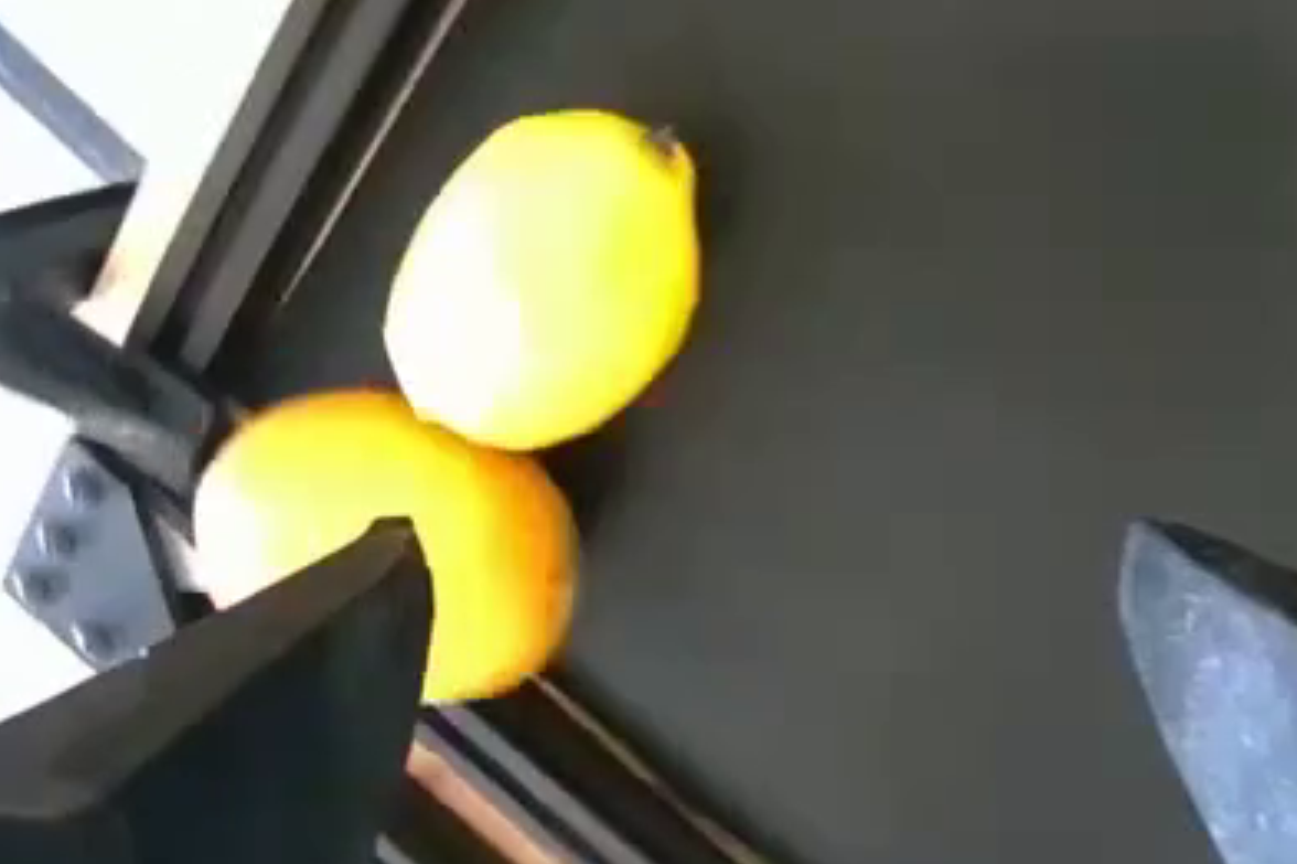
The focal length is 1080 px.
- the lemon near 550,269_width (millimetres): 45
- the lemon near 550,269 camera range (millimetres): 164
